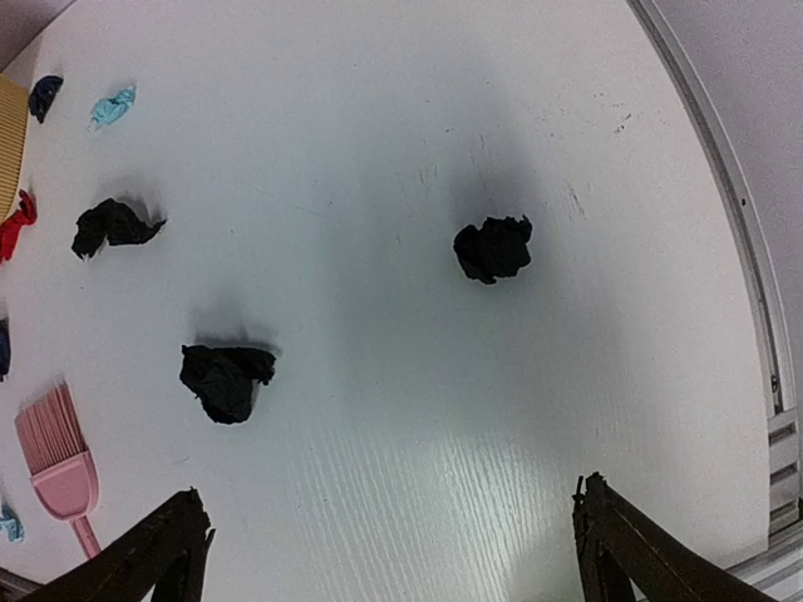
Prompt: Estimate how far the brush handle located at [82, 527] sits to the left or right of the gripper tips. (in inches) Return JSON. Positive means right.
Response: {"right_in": -11.2}

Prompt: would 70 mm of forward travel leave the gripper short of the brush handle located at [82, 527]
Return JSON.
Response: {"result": true}

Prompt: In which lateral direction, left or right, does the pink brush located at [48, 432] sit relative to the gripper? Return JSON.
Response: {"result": "left"}

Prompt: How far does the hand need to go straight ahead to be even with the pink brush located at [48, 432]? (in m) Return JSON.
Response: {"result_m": 0.158}

